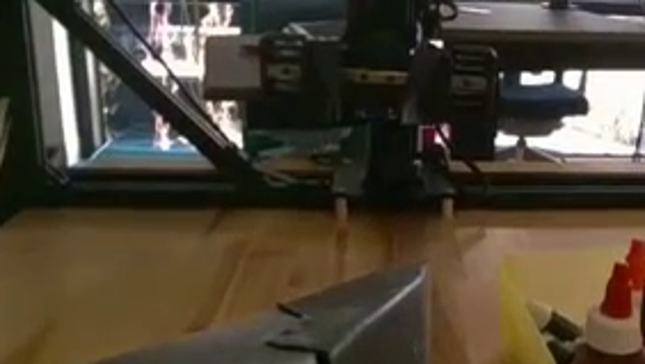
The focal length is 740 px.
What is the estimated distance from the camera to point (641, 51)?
1.130 metres

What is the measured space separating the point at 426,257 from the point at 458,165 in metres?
0.233

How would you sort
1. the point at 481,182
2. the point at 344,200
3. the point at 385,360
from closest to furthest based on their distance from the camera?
the point at 385,360, the point at 344,200, the point at 481,182

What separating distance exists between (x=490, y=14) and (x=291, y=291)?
2.988 ft

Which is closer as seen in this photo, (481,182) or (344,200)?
(344,200)

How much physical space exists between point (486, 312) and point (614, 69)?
75.1cm

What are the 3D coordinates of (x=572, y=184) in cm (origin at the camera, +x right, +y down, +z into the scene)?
(28.3, 0.3, 80.2)

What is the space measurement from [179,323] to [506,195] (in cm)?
36.8

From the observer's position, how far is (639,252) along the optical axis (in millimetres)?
341

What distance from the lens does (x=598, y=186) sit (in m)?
0.773

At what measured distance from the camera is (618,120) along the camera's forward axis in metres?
3.174

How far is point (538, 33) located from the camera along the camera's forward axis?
1.116 metres

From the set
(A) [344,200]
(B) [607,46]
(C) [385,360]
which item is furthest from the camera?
(B) [607,46]

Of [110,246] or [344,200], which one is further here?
[344,200]

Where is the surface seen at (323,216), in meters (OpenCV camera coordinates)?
(0.005, 0.034, 0.754)

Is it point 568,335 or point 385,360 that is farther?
point 568,335

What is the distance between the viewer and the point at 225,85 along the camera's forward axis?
1.076 metres

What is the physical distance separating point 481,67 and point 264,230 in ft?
0.869

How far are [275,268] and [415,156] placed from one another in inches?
8.64

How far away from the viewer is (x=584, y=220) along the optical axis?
2.358 feet

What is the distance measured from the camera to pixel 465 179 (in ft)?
2.644

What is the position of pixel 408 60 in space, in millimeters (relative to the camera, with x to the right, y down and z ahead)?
(69, -95, 578)

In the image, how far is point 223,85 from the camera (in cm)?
107.6
